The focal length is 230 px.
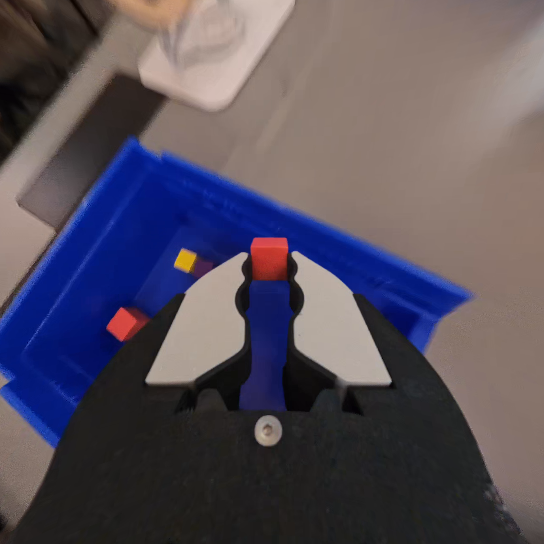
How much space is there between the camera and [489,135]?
258 mm

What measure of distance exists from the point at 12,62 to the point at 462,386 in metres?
2.32

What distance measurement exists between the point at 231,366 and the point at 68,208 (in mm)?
387

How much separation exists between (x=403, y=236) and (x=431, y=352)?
0.399ft

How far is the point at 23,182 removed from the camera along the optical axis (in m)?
0.34

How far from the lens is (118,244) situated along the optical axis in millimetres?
225

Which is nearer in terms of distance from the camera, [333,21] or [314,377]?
[314,377]

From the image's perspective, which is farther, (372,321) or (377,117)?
(377,117)

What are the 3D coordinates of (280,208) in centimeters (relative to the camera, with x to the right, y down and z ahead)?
(0.6, -4.6, 16.4)

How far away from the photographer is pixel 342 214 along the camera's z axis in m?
0.26

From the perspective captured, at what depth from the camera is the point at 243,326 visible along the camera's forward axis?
0.259 feet

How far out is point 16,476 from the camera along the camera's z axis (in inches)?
9.79

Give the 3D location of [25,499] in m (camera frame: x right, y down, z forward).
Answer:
(-0.262, 0.241, 0.242)

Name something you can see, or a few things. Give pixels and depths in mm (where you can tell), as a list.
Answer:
- blue bin (97,253): 211 mm
- red cube (269,258): 127 mm
- purple cube (203,267)
- yellow cube (184,260): 253 mm

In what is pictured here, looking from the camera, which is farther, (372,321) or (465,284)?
(465,284)

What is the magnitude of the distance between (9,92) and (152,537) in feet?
6.85

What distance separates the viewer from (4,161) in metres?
1.30

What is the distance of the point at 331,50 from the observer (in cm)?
31.0
